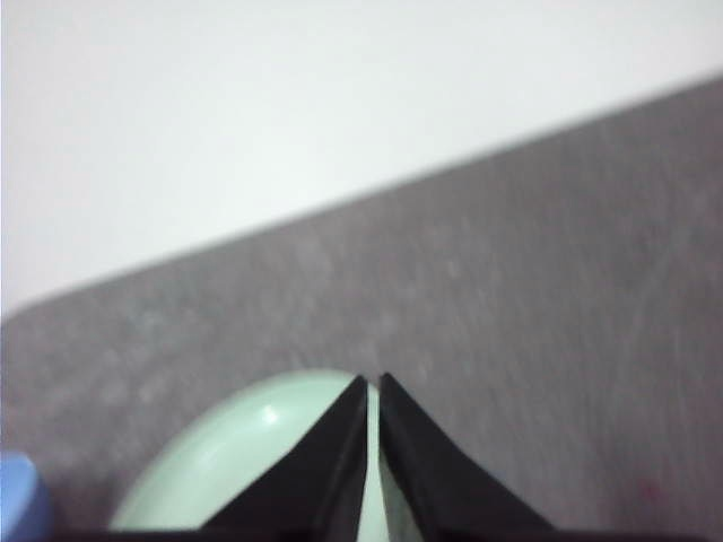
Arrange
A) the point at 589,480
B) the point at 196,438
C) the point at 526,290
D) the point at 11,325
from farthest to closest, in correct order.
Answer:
the point at 11,325 → the point at 526,290 → the point at 196,438 → the point at 589,480

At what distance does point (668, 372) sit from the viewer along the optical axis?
299mm

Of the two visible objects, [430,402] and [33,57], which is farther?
[33,57]

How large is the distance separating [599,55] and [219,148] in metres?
0.526

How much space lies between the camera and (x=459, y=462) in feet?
0.268

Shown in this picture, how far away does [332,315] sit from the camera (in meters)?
0.500

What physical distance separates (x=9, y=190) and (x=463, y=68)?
743 millimetres

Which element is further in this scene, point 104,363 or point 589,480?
point 104,363

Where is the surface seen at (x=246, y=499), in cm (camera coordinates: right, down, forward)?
(-1.8, 3.3, 7.3)

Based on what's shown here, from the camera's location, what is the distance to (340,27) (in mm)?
654

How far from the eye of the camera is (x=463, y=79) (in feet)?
2.181

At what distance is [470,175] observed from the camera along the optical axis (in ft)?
2.226

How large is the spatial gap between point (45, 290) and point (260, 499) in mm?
1035

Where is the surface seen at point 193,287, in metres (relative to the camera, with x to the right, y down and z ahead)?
(-0.243, 0.025, 0.703)

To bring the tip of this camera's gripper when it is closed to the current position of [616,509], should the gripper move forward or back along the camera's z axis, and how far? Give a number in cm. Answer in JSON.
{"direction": "forward", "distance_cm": 12.0}

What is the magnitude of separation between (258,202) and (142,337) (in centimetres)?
27.1

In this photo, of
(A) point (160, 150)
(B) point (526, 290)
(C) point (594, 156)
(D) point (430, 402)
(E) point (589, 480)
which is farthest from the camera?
(A) point (160, 150)

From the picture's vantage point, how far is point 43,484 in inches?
13.98

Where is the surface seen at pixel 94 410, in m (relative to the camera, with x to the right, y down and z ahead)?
(-0.277, 0.142, 0.514)

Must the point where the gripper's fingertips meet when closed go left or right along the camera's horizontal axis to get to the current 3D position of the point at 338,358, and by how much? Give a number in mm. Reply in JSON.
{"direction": "left", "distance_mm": 29}

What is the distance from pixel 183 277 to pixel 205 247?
95 millimetres

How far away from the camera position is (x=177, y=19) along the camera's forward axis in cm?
67.2

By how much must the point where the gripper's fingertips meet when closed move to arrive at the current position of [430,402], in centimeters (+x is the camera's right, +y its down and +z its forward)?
(4.1, 6.2, 22.7)

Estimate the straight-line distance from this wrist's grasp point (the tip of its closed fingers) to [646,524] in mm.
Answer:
188

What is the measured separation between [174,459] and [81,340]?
0.396 m

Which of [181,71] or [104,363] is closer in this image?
[104,363]

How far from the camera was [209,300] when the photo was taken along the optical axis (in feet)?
2.111
